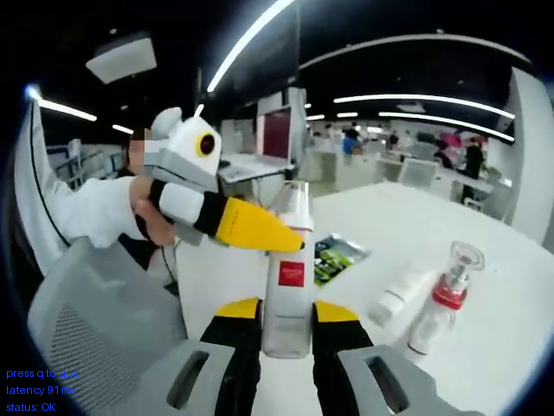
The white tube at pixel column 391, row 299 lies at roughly 22 cm from the camera.
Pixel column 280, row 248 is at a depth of 10 cm.
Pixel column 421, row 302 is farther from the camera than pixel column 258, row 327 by 16 cm.
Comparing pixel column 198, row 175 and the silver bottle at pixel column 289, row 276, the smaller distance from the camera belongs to the silver bottle at pixel column 289, row 276.
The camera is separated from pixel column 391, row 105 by 330 cm.
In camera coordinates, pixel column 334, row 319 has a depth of 8 cm.
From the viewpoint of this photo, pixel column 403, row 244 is 40 cm away.
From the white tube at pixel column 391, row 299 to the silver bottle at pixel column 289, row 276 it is 21 cm.
